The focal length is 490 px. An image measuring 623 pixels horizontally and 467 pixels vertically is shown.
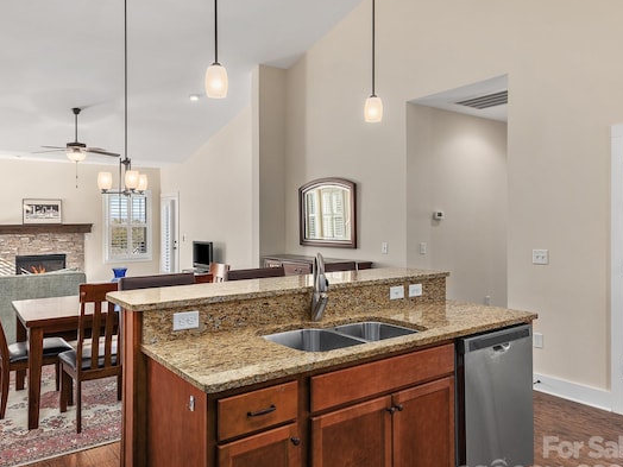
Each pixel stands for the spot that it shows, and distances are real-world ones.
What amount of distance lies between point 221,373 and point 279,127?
522 cm

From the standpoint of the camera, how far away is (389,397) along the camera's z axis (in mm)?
2057

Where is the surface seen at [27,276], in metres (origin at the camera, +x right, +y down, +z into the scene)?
(-2.88, 0.43, 4.88)

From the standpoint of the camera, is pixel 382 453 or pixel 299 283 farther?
pixel 299 283

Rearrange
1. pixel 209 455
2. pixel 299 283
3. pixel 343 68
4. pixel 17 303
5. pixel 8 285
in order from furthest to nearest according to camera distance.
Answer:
1. pixel 343 68
2. pixel 8 285
3. pixel 17 303
4. pixel 299 283
5. pixel 209 455

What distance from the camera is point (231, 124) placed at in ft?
26.2

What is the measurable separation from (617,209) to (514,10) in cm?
184

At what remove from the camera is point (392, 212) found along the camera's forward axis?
5.22 meters

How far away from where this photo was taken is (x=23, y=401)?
11.9 ft

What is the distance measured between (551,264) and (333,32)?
141 inches

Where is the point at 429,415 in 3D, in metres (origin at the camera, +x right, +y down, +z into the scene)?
(0.52, 0.80, 2.22)

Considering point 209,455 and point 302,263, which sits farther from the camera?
point 302,263

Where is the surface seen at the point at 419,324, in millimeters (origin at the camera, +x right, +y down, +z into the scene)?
(521, 444, 2446)

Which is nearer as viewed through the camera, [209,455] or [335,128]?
[209,455]

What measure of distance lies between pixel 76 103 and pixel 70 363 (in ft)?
14.7

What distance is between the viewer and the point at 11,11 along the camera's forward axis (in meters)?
4.39

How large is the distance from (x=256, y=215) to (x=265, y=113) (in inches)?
52.9

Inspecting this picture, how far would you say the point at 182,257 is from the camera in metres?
9.88

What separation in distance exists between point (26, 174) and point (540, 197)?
9282 millimetres

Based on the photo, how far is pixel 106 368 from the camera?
10.3 ft

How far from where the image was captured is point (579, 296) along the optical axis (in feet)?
12.8

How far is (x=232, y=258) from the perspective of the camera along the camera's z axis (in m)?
8.00

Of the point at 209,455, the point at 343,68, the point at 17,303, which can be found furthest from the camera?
the point at 343,68
